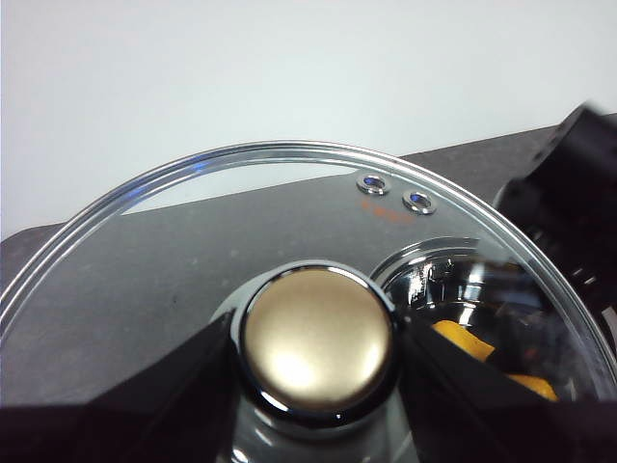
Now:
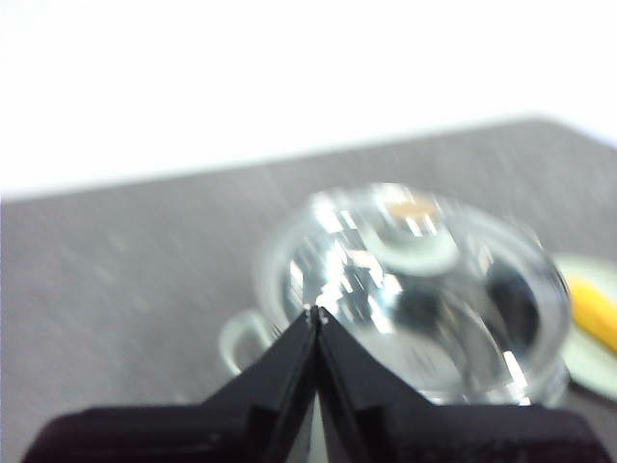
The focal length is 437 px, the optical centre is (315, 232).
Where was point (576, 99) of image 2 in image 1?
out of view
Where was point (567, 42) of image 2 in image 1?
out of view
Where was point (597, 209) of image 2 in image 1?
out of view
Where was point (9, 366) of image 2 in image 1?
hidden
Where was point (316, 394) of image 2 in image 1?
on the gripper
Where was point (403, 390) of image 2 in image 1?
on the gripper
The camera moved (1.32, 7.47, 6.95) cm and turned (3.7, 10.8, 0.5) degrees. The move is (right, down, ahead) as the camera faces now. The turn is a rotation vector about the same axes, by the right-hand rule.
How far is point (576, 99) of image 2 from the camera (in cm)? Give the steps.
Match in image 1: out of view, so can't triangulate
Depth by eye ~ 104.1 cm
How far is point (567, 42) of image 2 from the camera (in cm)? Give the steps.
Match in image 1: out of view, so can't triangulate
Depth by eye ~ 94.7 cm
